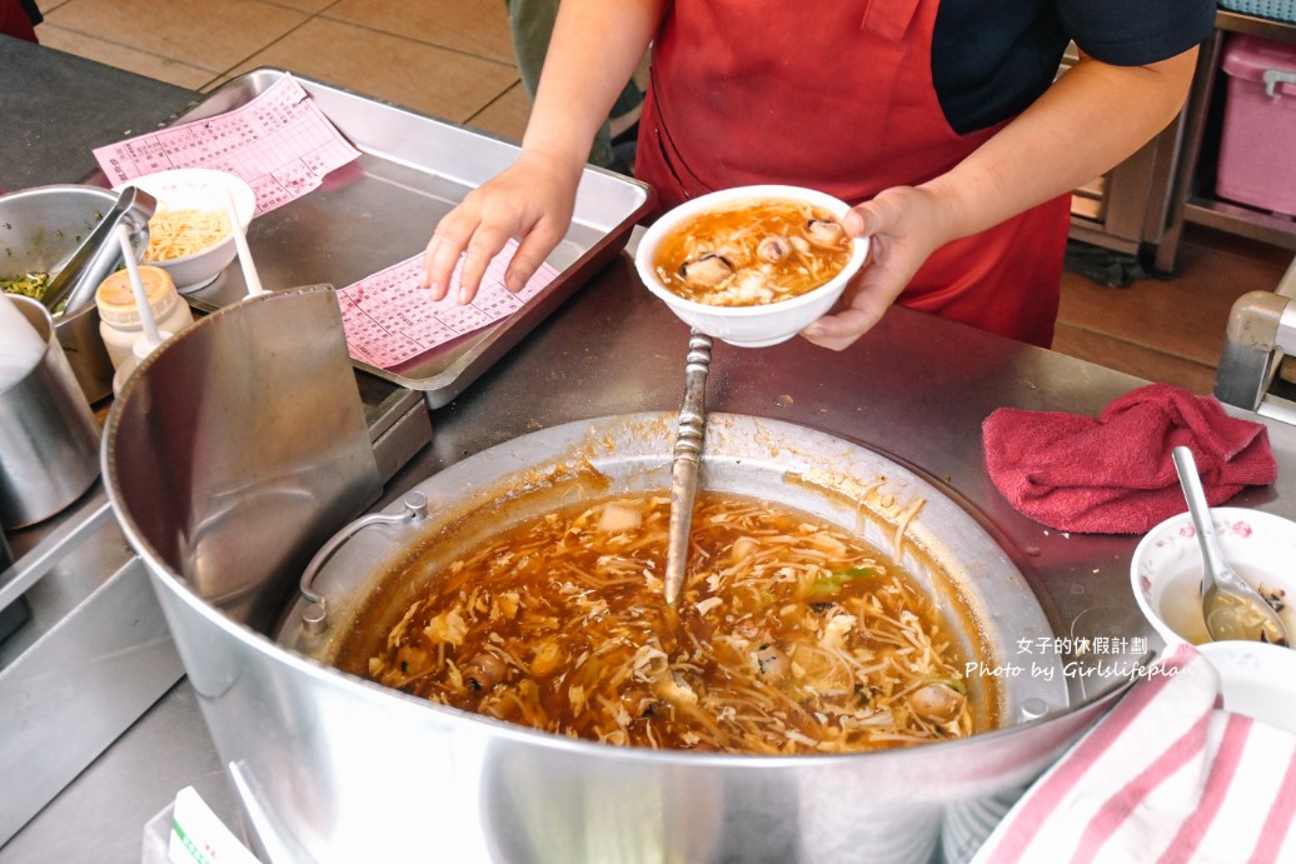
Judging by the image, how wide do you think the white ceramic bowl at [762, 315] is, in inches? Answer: 5.2 inches.
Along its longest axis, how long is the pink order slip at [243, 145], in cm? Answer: 22.1 centimeters.
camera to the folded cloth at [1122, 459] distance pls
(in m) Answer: 1.191 meters.
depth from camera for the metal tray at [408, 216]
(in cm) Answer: 156.0 centimeters.
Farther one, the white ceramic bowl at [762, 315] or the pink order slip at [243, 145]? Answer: The pink order slip.
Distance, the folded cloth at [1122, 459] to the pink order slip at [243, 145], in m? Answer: 0.835 meters.
